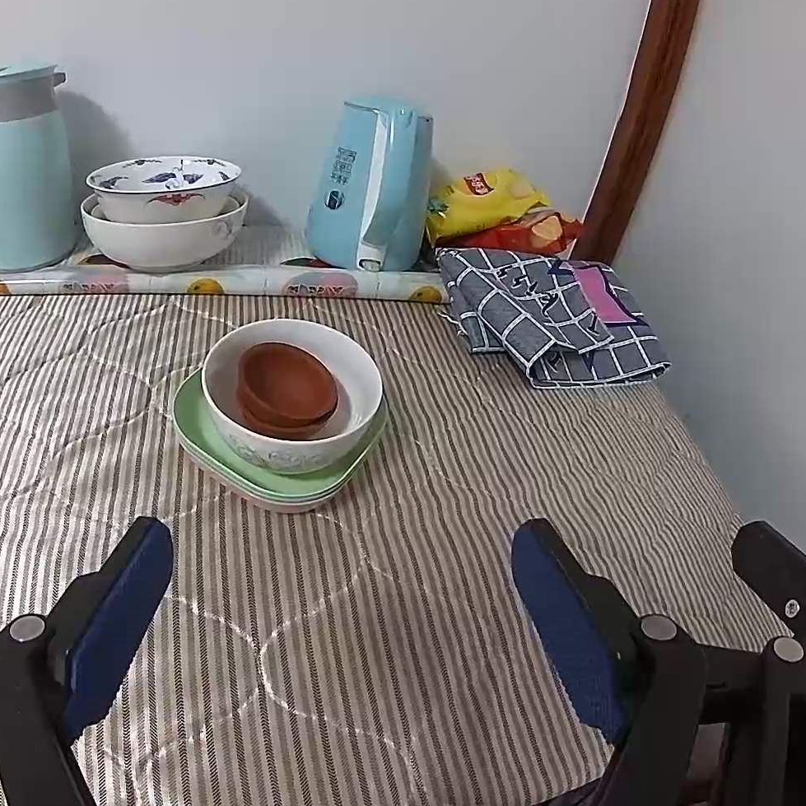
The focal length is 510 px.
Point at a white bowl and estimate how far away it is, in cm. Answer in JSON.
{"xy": [357, 376], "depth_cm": 36.6}
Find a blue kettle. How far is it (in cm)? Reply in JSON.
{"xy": [371, 202], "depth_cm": 52.6}
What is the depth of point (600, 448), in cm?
45.2
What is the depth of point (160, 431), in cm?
38.2
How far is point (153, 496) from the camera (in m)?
0.34
